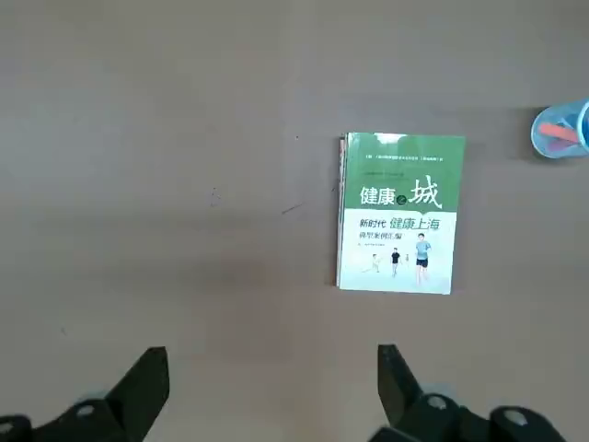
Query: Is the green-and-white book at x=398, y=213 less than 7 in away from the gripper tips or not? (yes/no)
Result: no
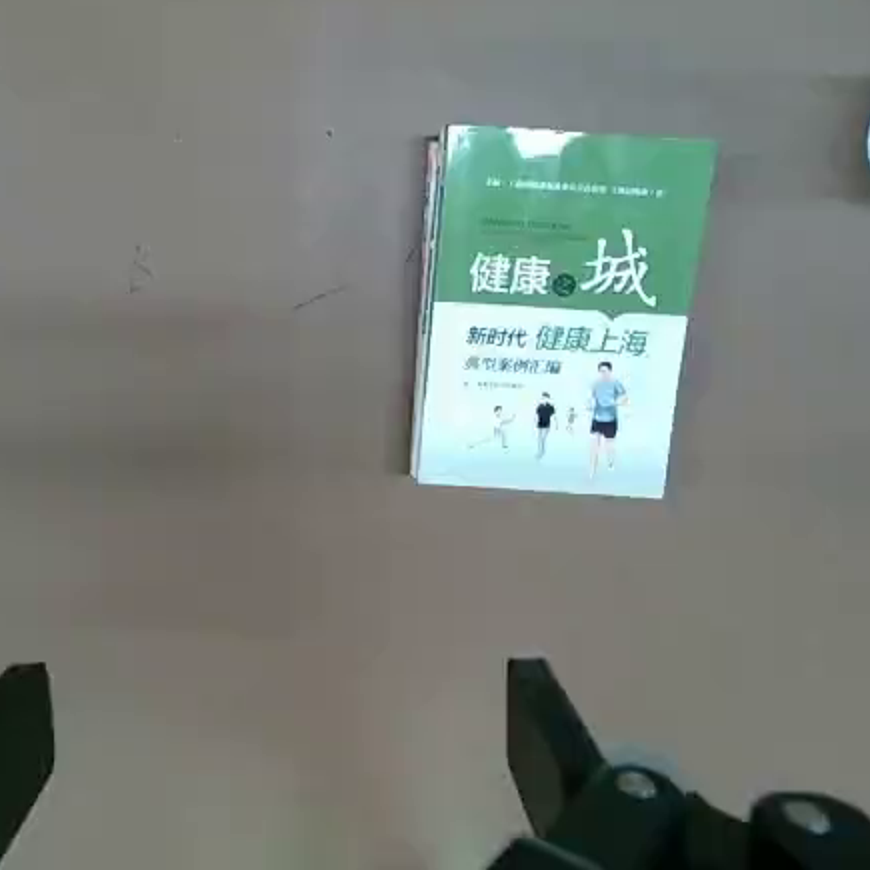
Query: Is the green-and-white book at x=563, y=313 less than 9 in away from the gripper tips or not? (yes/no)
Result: no
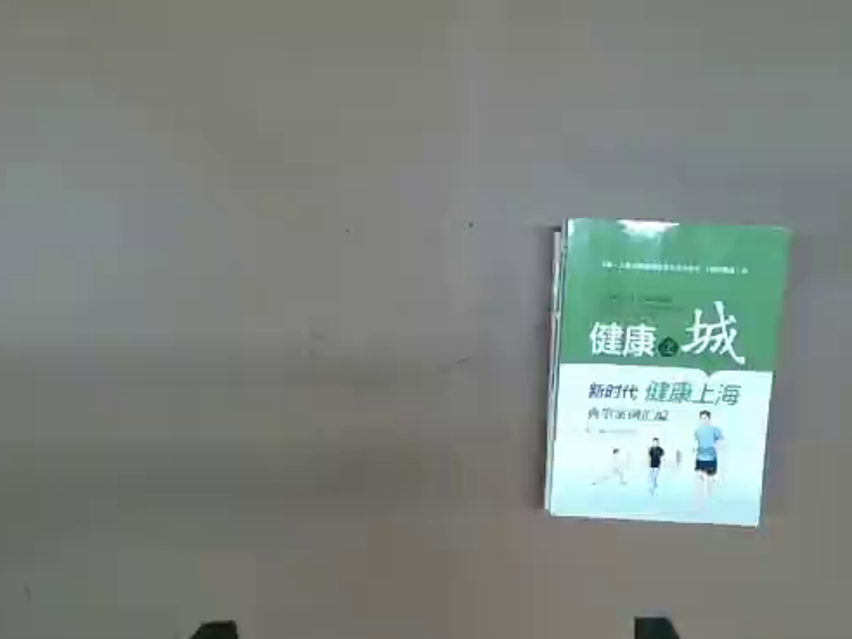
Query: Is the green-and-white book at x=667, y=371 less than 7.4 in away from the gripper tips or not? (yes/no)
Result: no
